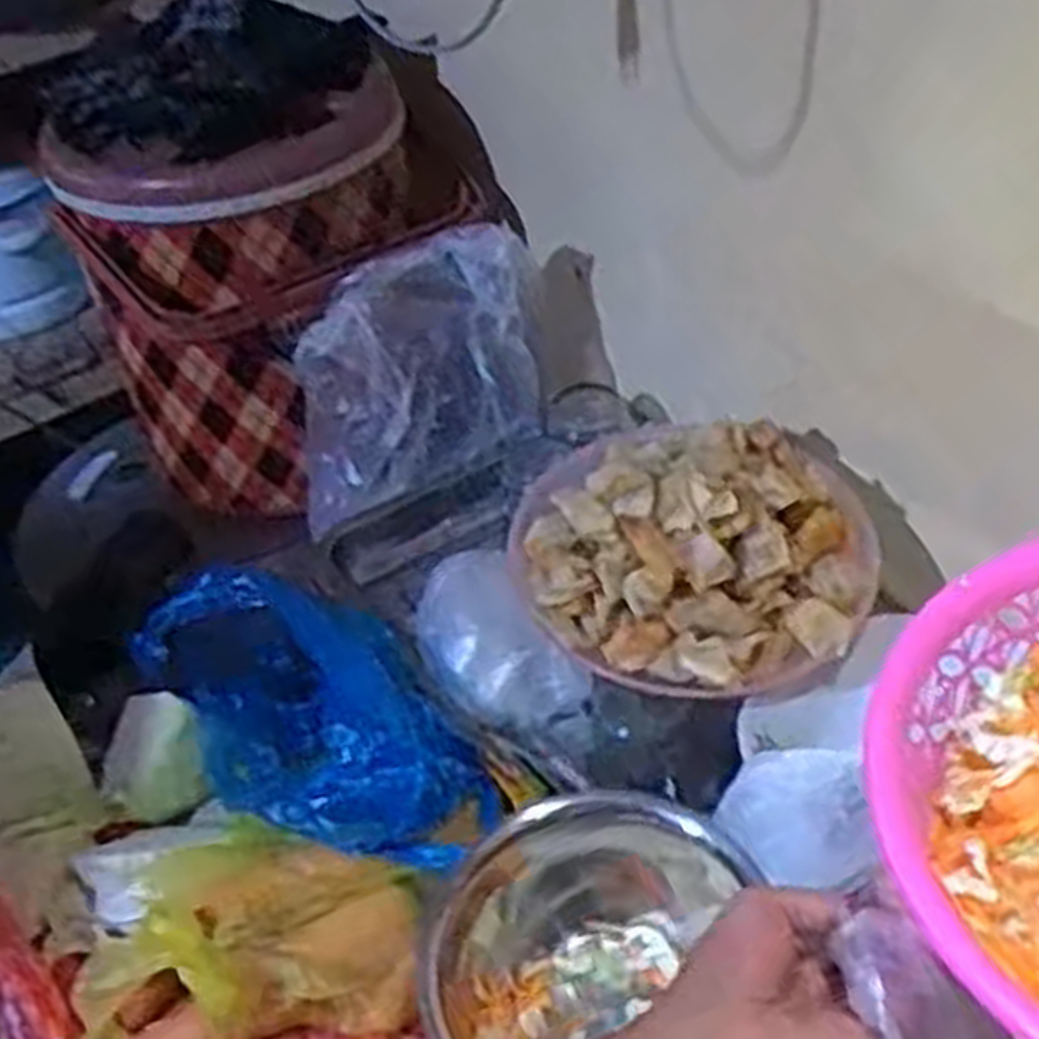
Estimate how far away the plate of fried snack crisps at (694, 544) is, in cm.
79.2
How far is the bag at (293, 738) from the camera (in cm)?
82.2
